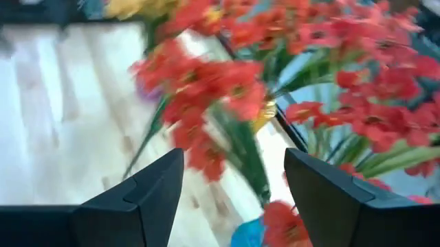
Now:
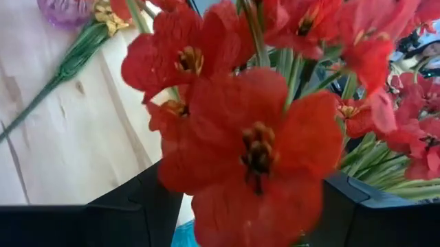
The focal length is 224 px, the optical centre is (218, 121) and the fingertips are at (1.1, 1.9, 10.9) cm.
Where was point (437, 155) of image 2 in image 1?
[378, 128]
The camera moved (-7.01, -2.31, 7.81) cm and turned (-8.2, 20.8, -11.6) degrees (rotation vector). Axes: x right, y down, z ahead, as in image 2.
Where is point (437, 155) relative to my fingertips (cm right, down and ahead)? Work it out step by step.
Same point in image 1: (378, 128)
Lens distortion: small
Without the rotation = (378, 128) rotated by (8.2, -20.8, 11.6) degrees = (276, 117)
Parallax in x = 276 - 437 = -161 px
Pixels from centre = 276 - 218 = 58 px
Depth = (focal length × move right - pixels from centre × move ahead) / parallax = (224 × (-7.01) - 58 × 7.81) / (-161) = (-1570.24 - 452.98) / (-161) = -2023.22 / (-161) = 12.6 cm
Right of the camera ≈ 12.5 cm
Down from the camera ≈ 1.9 cm
Offset = (right, down, depth) - fingertips = (12.5, 1.9, 12.6) - (1.1, 1.9, 10.9) = (11.4, 0.0, 1.7) cm
Between the fingers? no
